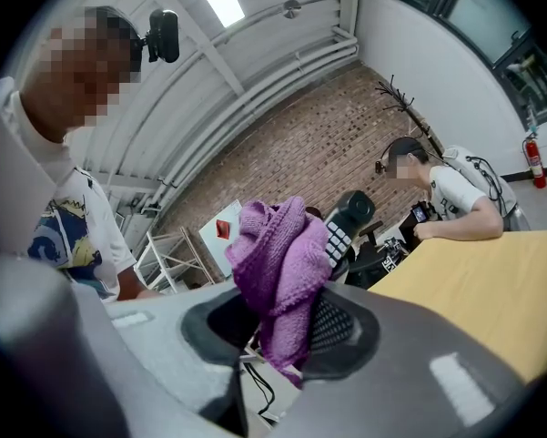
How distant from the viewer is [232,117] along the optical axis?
145.2cm

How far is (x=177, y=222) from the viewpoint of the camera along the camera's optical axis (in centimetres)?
215.9

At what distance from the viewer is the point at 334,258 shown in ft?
0.476

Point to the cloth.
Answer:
(276, 264)

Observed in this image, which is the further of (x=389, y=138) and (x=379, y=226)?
(x=389, y=138)

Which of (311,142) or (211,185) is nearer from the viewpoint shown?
(311,142)

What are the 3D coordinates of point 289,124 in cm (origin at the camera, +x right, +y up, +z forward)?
(19.8, 121.4, 152.7)

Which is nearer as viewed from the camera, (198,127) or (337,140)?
(337,140)

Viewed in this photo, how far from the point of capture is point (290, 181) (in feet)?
5.210

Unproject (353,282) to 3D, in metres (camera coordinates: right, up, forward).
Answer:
(0.616, -0.504, 0.919)

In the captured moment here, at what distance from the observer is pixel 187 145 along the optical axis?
1691 millimetres

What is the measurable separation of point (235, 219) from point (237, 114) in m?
1.344

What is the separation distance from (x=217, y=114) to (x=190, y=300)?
7.223ft

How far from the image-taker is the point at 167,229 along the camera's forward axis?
2249 millimetres

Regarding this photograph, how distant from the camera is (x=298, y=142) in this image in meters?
1.517

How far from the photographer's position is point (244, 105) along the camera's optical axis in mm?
1390

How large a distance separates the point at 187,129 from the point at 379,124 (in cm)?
252.9

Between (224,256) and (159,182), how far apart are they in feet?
6.242
